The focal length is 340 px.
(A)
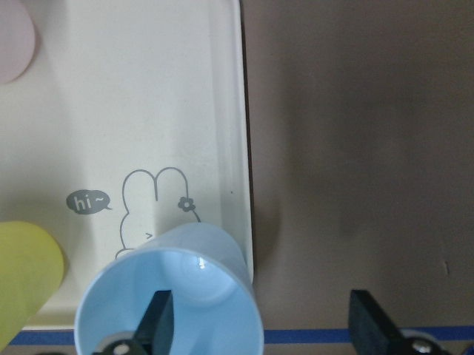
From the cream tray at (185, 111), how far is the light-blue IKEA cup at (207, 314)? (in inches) 4.8
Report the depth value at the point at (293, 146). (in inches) 8.2
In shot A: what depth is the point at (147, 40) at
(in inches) 8.0
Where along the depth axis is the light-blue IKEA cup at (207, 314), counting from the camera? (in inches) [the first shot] 8.0
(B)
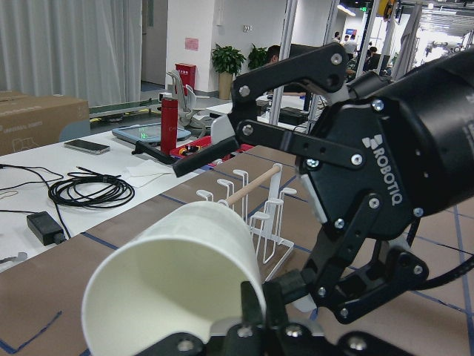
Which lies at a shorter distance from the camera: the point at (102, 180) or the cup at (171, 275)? cup at (171, 275)
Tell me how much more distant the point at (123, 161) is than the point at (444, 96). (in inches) 43.1
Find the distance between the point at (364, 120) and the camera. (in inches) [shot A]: 8.0
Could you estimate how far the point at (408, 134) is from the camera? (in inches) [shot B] 6.6
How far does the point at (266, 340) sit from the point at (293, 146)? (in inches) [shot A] 5.0
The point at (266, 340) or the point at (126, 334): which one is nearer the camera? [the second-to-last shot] point at (126, 334)
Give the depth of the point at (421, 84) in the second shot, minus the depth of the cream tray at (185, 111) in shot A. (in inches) -1.4
